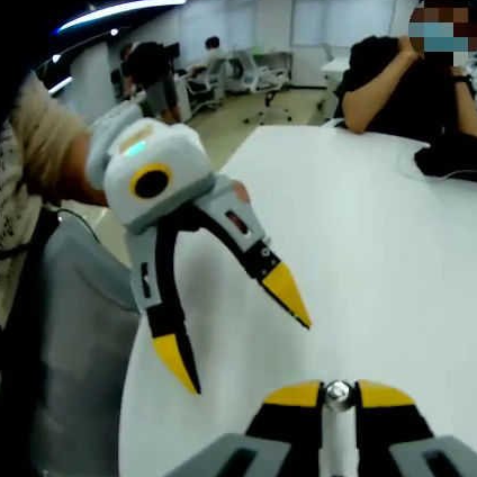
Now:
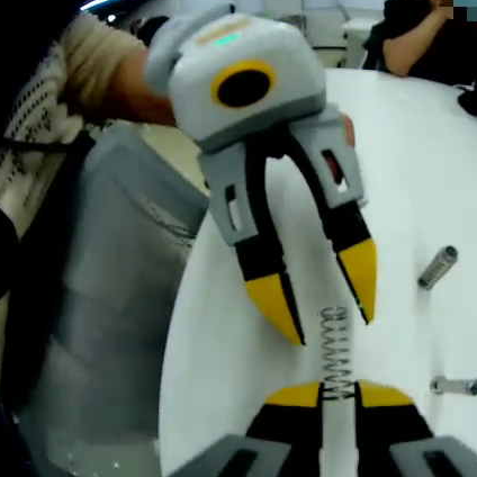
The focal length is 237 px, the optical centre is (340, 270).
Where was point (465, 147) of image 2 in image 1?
[409, 222]
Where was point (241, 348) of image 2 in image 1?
[173, 430]
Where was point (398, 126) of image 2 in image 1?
[338, 202]
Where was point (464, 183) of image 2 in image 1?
[397, 271]
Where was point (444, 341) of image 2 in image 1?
[347, 446]
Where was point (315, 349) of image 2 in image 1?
hidden
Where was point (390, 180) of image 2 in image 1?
[313, 276]
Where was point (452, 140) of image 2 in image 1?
[397, 213]
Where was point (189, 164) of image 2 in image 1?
hidden
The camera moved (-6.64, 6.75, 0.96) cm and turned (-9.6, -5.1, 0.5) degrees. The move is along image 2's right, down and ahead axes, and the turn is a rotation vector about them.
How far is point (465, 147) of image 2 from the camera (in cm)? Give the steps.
Match in image 1: (409, 222)
Lens distortion: too large to triangulate
Depth by eye ≈ 30.5 cm
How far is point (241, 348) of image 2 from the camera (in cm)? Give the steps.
Match in image 1: (173, 430)
Lens distortion: too large to triangulate
Depth by eye ≈ 17.9 cm
